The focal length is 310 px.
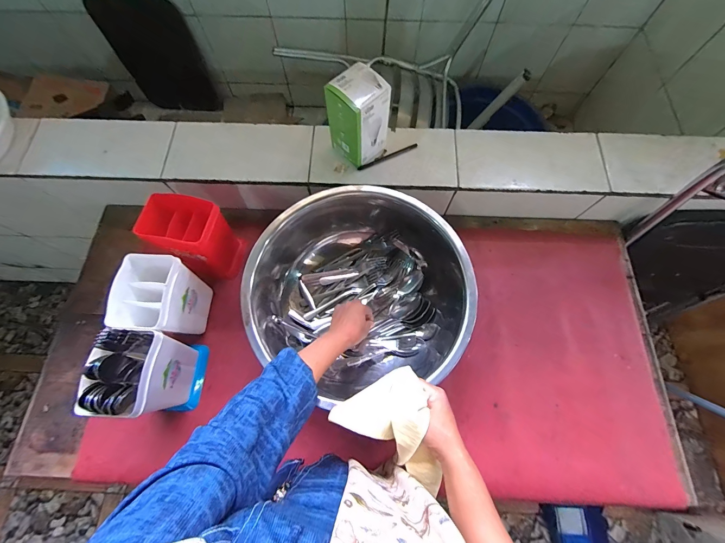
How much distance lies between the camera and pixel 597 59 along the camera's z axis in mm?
1390

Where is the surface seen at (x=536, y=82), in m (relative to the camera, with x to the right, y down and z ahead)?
(0.816, -0.890, 1.455)

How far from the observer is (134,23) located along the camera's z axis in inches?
52.43

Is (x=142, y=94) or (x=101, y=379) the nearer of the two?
(x=101, y=379)

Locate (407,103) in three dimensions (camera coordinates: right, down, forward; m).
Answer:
(0.180, -0.669, 1.230)

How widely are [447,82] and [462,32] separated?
188 mm

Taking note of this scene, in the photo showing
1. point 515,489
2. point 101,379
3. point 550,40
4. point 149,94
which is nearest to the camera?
point 101,379

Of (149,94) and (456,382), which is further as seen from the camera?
(149,94)

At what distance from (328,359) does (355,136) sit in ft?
1.27

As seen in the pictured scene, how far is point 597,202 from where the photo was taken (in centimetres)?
65.3

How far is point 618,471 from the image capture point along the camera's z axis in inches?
20.64

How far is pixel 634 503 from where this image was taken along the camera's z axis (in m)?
0.50

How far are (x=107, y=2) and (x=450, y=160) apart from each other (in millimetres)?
1628

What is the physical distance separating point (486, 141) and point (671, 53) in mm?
1092

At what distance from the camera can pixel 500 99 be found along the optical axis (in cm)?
91.4

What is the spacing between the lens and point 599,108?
142.9 centimetres

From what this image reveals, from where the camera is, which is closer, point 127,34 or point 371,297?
point 371,297

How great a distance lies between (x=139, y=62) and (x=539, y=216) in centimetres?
183.0

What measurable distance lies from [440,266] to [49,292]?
163.5 centimetres

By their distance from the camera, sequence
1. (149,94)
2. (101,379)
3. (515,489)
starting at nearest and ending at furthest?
(101,379) < (515,489) < (149,94)

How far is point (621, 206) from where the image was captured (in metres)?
0.66

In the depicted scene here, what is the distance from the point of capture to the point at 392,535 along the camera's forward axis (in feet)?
0.88

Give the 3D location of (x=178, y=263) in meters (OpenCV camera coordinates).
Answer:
(-0.306, -0.014, 0.515)
